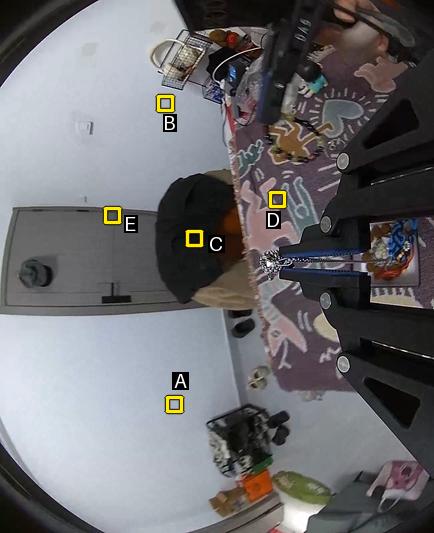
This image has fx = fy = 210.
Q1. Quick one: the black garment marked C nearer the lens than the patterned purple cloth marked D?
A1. No.

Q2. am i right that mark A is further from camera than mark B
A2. Yes.

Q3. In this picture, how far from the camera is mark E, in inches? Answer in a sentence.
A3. It's 60.0 in away.

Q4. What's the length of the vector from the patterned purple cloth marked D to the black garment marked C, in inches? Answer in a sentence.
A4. The distance is about 13.0 in.

